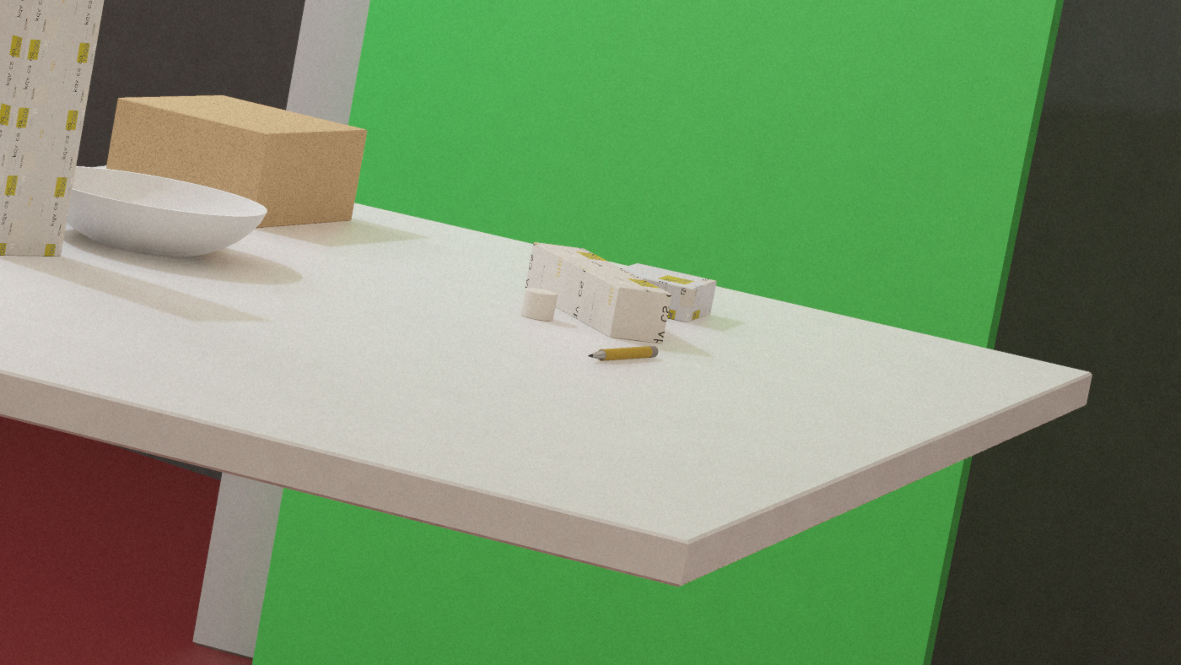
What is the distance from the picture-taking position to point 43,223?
342.2 centimetres

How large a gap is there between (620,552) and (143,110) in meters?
1.144

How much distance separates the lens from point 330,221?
3.916 m

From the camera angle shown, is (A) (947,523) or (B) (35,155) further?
(A) (947,523)

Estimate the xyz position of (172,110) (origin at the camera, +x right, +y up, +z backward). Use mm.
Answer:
(-353, 187, -3813)

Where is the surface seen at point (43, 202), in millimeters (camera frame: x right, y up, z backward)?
(-413, 98, -3417)

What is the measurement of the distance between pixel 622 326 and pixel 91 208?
1.397 feet

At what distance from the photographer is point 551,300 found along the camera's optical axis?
357.6 centimetres

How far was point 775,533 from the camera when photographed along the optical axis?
298.0 centimetres

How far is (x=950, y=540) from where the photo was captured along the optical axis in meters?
5.256

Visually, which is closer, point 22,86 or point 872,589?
point 22,86

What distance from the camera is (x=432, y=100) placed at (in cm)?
540.4

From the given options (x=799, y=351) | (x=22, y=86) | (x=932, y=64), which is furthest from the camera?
(x=932, y=64)

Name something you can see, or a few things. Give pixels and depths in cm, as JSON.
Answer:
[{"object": "cylinder", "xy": [539, 304], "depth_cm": 357.3}]

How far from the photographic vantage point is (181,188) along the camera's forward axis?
11.999 feet

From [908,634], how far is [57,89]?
2.091 m

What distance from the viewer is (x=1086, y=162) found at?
5873mm

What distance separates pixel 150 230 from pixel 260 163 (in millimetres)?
299
